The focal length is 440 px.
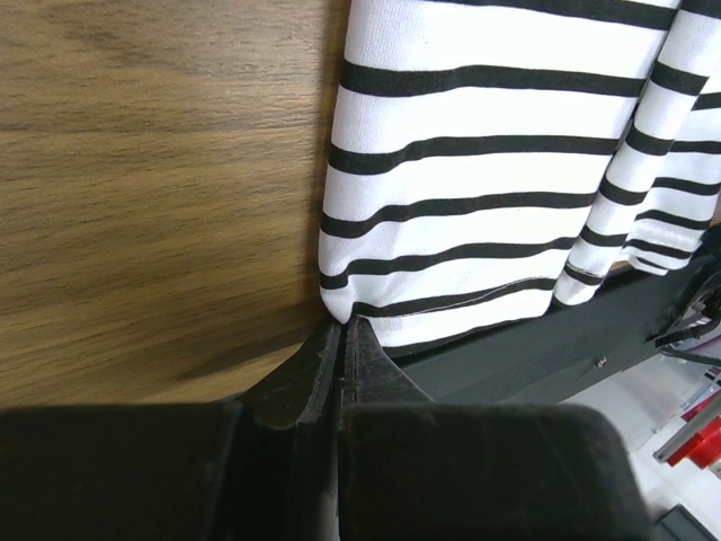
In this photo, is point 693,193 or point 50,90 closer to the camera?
point 50,90

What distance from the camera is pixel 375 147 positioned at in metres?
0.10

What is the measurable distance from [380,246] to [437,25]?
0.06 metres

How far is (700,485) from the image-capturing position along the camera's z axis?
215.9cm

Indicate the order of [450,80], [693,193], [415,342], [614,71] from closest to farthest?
[450,80] → [614,71] → [415,342] → [693,193]

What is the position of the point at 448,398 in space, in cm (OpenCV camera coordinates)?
(4.6, 6.6, 23.8)

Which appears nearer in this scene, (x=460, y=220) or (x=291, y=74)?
(x=291, y=74)

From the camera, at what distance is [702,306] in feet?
1.22

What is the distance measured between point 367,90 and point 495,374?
19.6cm

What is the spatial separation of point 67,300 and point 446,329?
119 mm

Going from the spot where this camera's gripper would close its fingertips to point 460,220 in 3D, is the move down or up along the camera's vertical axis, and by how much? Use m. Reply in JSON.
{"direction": "up", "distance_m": 0.034}

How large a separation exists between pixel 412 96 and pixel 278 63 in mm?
30

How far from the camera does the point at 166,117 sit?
0.280 ft

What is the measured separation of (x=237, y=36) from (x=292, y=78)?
0.045 ft

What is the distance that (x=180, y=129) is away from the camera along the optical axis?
88 mm

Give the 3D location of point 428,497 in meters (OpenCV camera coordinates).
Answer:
(0.004, 0.015, 0.030)

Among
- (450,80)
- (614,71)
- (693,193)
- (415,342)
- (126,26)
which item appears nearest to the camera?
(126,26)

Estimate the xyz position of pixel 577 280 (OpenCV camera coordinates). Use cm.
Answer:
(8.6, 0.1, 17.7)

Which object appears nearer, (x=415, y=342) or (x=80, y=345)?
(x=80, y=345)

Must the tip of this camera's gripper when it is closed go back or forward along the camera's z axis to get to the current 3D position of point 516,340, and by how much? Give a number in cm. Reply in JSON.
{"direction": "forward", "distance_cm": 8.6}

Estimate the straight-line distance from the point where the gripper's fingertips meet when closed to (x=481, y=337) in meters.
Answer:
0.09

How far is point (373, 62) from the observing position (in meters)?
0.09

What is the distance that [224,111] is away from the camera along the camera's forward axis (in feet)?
0.29

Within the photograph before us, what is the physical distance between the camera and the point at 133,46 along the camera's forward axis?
0.248 ft

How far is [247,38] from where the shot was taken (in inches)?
3.30

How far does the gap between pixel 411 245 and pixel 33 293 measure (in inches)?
3.78

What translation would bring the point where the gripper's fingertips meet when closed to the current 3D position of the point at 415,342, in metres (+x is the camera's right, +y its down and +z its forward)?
(0.025, 0.008, 0.011)
